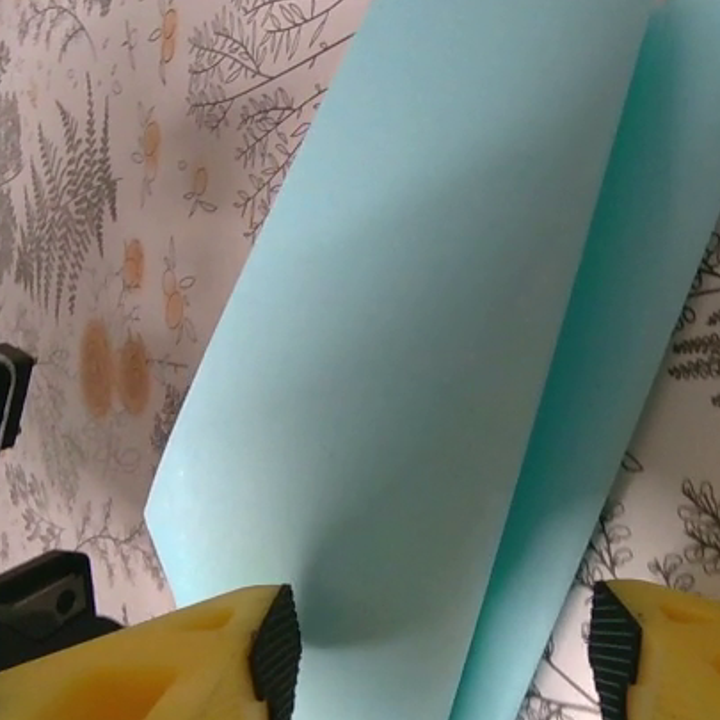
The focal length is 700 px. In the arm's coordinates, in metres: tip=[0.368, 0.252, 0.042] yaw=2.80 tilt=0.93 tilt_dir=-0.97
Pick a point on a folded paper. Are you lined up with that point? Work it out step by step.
Folded paper: at (432, 333)
Going straight down, the gripper lands at: (556, 579)
Error right in the picture ≈ -0.003 m
Error up in the picture ≈ 0.038 m
Picture right, in the arm's axes = (cos(yaw), sin(yaw)) = (cos(2.80), sin(2.80)) = (-0.942, 0.335)
Picture up, in the arm's axes = (-sin(yaw), cos(yaw)) = (-0.335, -0.942)
Move = error right × picture right + error up × picture up = -0.003 × (-0.942, 0.335) + 0.038 × (-0.335, -0.942) = (-0.010, -0.037) m
Target = tip + move = (0.368, 0.252) + (-0.010, -0.037) = (0.358, 0.215) m
Length of the move = √((-0.010)² + (-0.037)²) = 0.038 m
Lined up (within 0.02 m)? 0.038 ≥ 0.02, so no
